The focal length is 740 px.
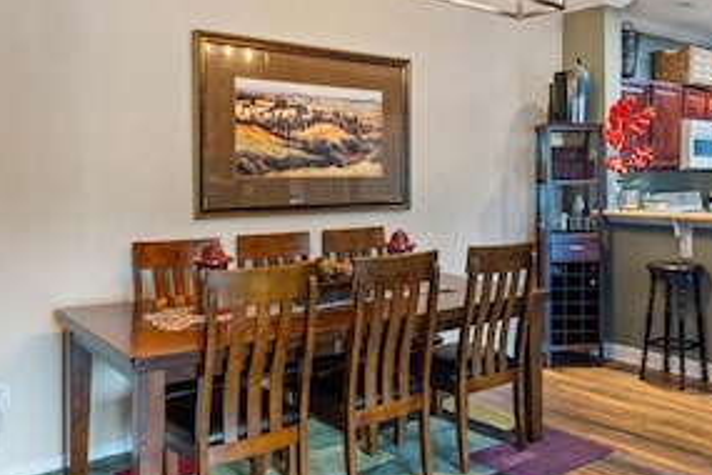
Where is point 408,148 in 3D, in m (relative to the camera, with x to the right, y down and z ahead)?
(0.34, -0.56, 4.52)

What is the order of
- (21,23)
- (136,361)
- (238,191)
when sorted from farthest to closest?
(238,191), (21,23), (136,361)

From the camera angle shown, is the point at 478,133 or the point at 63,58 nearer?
the point at 63,58

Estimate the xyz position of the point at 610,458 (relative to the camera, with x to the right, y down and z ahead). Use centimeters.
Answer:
(120, 103, 340)

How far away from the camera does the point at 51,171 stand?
3.43 meters

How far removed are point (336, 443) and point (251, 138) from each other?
1598 mm

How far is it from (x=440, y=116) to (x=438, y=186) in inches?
18.0

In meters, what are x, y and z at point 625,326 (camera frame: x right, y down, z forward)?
(1.92, 0.63, 5.06)

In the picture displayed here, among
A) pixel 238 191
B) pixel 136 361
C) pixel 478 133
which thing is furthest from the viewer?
pixel 478 133

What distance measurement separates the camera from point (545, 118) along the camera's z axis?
17.4 ft

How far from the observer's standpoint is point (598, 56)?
5176mm

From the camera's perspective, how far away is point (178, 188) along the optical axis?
148 inches

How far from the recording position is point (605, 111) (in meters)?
5.13

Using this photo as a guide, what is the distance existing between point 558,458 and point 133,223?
226 centimetres

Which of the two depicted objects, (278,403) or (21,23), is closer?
(278,403)

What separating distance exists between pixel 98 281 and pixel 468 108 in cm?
252

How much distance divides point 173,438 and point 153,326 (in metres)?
0.45

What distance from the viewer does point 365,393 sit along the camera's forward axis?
3.05 metres

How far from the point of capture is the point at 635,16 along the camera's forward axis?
5.78m

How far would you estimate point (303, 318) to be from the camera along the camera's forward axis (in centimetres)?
293

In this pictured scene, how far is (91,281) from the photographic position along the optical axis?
3.58 meters

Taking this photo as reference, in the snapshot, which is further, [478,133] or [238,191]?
[478,133]

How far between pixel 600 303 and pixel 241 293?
3262 millimetres
